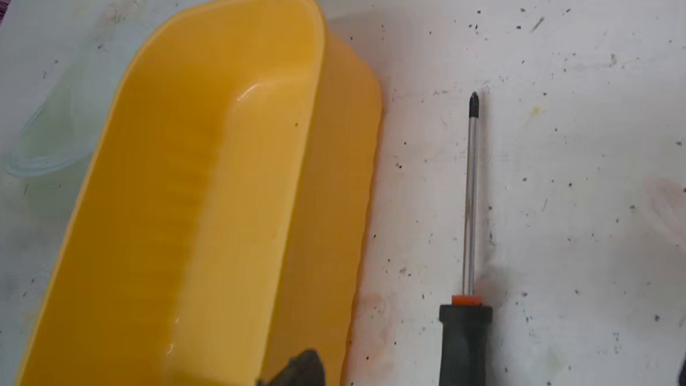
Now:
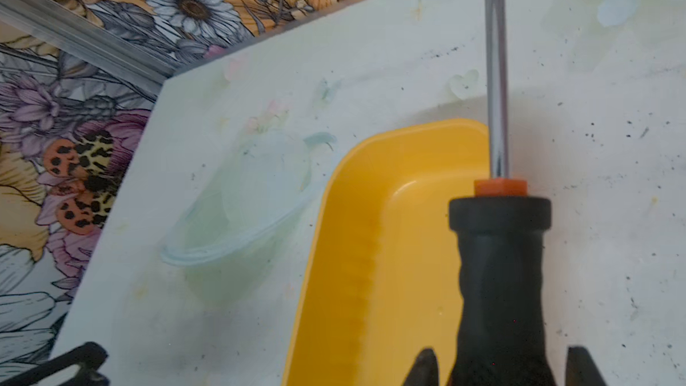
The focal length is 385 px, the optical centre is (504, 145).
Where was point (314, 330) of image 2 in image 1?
[95, 255]
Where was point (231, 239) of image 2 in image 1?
[74, 147]
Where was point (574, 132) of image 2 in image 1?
[456, 23]
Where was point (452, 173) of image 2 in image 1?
[307, 73]
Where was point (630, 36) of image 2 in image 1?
out of view
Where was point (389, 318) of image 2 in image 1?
[218, 245]
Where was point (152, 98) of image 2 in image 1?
out of view
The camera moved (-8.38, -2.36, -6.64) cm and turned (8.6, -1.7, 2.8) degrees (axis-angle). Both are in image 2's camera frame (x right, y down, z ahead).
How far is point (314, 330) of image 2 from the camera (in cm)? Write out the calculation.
In image 1: (95, 255)
Lens distortion: small, but non-square pixels can throw off triangulation
Depth ≈ 27.8 cm
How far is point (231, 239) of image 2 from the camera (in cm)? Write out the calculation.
In image 1: (74, 147)
Lens distortion: small, but non-square pixels can throw off triangulation
Depth ≈ 43.5 cm
